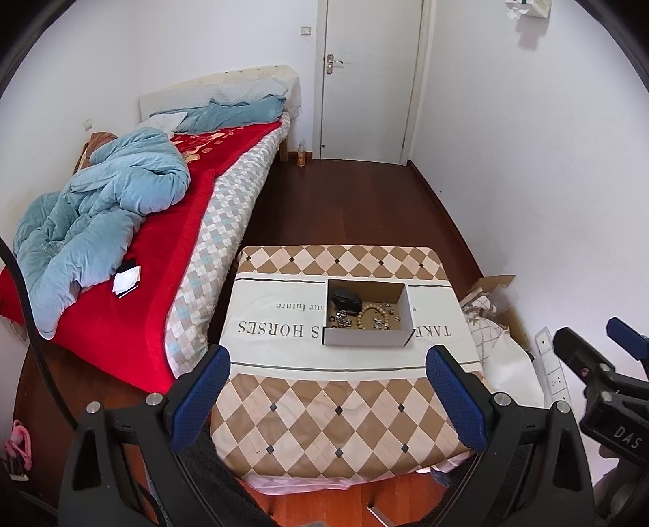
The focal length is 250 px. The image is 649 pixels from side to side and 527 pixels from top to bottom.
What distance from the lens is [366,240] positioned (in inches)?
56.53

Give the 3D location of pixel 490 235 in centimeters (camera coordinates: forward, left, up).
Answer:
(109.6, -86.0, 20.9)

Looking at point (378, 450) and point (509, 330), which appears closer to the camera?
point (378, 450)

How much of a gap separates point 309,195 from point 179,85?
168.8 centimetres

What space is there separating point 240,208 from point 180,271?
371 millimetres

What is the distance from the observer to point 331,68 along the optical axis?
1.55 m

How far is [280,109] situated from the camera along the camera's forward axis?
1612mm

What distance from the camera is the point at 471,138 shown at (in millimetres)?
1152

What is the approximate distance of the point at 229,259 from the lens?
2.297 ft

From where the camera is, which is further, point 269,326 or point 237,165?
point 237,165

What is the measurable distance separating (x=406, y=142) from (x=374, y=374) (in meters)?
2.29

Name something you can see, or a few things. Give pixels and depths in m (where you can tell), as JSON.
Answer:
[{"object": "power strip", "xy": [554, 369]}, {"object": "bed", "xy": [195, 227], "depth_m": 0.674}, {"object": "small open cardboard box", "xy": [367, 337], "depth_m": 0.476}, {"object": "closed white door", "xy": [369, 81], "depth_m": 1.638}, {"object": "black pouch", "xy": [346, 302], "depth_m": 0.534}, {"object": "cloth-covered table", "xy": [325, 410], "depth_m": 0.409}]

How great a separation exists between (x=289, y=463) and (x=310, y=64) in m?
2.39

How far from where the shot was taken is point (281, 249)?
2.255 ft

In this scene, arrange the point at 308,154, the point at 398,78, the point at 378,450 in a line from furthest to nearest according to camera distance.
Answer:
1. the point at 308,154
2. the point at 398,78
3. the point at 378,450

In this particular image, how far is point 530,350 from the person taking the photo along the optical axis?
73.9 centimetres

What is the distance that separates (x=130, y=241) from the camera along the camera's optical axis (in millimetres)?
592

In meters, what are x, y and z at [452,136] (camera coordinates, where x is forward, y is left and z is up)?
(1.371, -0.869, 0.964)
